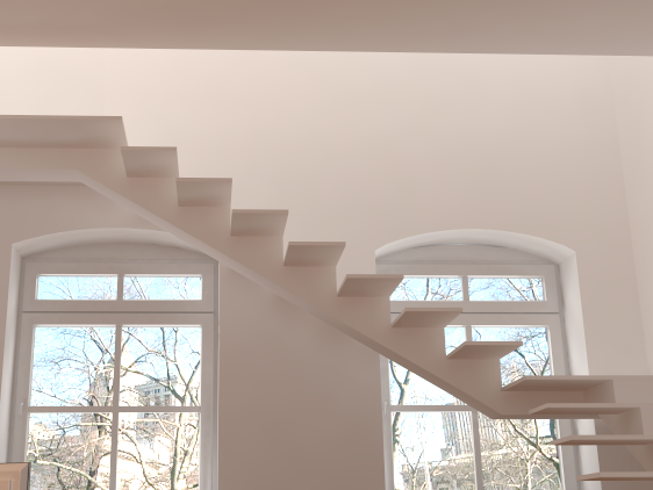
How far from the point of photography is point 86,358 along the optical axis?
8321 millimetres

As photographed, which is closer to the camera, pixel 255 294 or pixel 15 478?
pixel 15 478

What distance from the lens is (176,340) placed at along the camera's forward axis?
8437 mm

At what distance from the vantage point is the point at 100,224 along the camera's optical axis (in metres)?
6.47

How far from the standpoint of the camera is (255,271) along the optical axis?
5.81 metres

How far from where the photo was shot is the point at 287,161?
6.72m

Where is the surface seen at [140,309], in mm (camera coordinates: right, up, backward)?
(-1215, -420, -6690)

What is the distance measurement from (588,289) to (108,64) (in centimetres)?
346

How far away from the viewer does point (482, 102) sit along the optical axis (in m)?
6.98

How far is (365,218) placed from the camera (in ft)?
21.9

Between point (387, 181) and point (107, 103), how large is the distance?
6.28 feet

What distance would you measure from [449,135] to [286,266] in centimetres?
171

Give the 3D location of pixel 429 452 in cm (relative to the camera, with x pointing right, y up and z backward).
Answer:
(82, -165, -842)

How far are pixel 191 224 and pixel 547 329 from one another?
259cm

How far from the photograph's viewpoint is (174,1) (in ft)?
16.5

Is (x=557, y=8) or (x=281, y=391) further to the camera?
(x=281, y=391)

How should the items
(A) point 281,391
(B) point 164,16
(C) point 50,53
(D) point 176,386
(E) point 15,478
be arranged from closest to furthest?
(E) point 15,478 → (B) point 164,16 → (A) point 281,391 → (C) point 50,53 → (D) point 176,386

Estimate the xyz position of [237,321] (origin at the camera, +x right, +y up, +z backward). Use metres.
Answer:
(-0.55, -0.47, -6.40)

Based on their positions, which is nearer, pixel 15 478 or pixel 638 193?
pixel 15 478

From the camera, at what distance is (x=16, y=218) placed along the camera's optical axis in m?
6.42

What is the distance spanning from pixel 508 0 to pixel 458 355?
6.27ft

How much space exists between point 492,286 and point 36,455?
3970mm

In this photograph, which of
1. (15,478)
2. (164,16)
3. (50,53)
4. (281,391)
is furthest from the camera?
(50,53)
